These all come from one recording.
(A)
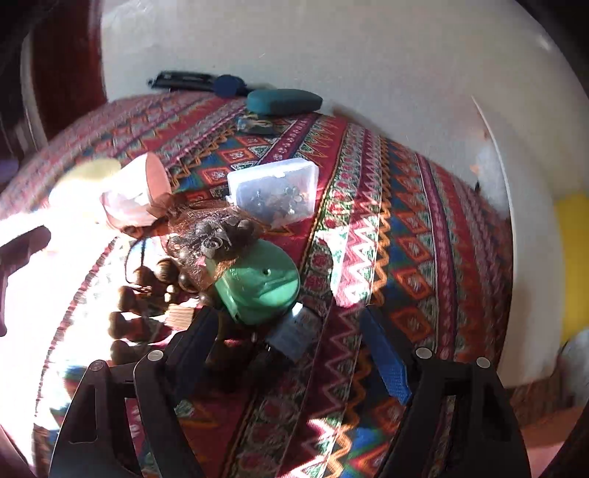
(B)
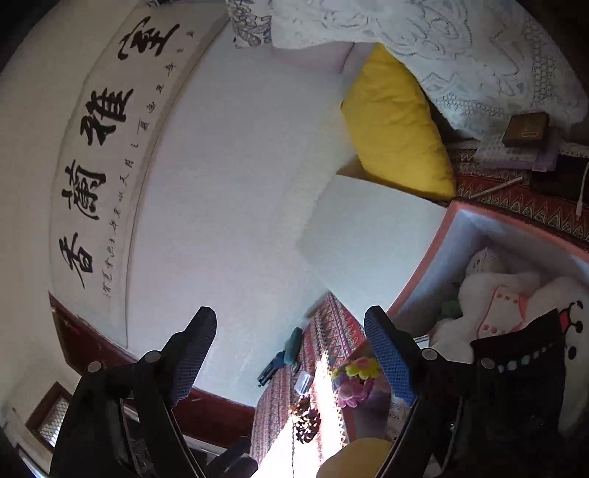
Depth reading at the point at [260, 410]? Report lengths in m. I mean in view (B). about 0.882 m
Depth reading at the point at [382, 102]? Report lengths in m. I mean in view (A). about 0.367 m
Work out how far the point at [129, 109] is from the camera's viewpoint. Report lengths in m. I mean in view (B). about 0.639 m
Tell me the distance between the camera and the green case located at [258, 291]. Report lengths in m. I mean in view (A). about 0.120 m
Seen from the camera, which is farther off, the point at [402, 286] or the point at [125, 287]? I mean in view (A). the point at [402, 286]
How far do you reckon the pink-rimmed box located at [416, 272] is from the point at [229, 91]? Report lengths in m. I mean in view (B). about 0.813 m
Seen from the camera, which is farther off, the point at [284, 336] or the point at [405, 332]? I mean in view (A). the point at [405, 332]
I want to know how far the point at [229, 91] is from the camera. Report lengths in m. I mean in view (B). about 0.649 m
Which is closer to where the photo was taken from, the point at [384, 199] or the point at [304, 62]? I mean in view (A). the point at [384, 199]
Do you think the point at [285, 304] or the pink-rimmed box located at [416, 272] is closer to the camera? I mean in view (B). the pink-rimmed box located at [416, 272]
